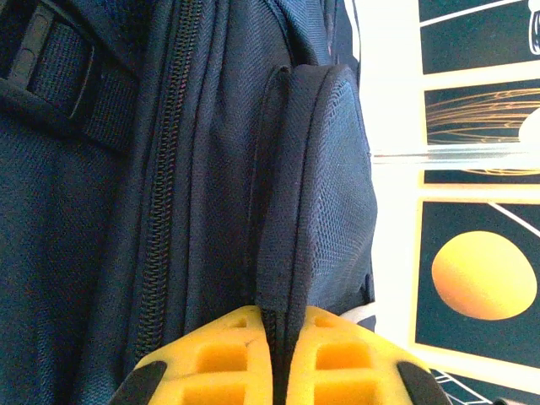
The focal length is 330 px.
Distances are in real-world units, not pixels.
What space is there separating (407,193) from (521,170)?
230 millimetres

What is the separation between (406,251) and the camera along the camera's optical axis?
745mm

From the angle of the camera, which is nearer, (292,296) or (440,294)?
(292,296)

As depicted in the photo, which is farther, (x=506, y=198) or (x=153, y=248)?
(x=506, y=198)

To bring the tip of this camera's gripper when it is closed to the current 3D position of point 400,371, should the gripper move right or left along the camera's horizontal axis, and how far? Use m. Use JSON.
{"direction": "right", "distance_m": 0.023}

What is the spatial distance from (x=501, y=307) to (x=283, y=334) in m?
0.75

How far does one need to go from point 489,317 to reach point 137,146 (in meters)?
0.76

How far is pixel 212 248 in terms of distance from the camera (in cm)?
9.7

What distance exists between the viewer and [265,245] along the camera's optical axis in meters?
0.08

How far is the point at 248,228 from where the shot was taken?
0.10 m

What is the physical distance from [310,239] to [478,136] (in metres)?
0.75

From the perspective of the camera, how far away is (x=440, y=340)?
669mm

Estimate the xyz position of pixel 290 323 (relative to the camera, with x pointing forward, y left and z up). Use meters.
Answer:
(0.077, -0.005, -0.028)

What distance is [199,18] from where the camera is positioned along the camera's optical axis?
9.7 cm

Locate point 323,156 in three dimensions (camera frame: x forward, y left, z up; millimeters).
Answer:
(85, -14, 12)

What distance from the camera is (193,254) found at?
0.09m

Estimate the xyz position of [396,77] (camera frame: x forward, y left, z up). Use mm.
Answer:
(551, -212, 212)

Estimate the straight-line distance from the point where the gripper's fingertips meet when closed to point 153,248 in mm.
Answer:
40

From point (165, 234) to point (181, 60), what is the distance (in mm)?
51

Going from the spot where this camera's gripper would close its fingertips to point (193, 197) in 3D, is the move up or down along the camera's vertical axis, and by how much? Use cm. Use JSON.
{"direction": "up", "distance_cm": 3.6}

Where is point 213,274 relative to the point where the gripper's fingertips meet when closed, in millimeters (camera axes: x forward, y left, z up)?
(3, 17, 14)

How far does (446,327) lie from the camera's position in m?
0.67

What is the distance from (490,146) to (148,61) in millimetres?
800

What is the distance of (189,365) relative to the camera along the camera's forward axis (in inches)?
2.49
